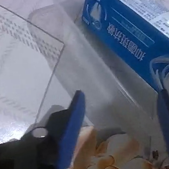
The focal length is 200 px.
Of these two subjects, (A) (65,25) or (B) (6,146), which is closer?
(B) (6,146)

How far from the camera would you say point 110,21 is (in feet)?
0.502

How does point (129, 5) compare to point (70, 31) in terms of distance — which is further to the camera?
point (70, 31)

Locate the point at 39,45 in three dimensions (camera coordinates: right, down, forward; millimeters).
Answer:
(-38, -31, 162)

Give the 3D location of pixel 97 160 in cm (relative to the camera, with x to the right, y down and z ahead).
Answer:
(0.8, 5.9, 14.7)

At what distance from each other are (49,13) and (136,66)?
95 millimetres

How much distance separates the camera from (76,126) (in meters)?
0.100

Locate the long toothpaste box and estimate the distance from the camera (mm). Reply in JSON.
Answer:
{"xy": [154, 47], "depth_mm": 131}

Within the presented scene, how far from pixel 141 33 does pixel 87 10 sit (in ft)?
0.193

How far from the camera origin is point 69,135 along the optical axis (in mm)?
91

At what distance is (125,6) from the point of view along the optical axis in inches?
5.37

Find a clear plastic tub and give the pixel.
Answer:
[69, 34]

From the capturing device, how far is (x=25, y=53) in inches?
6.09

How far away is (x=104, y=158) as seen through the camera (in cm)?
14.9

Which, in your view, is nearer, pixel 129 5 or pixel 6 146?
pixel 6 146

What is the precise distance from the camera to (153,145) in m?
0.167

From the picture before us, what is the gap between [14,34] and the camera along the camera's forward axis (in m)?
0.156

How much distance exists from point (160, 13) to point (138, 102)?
0.084 meters

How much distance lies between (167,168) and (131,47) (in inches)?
4.49
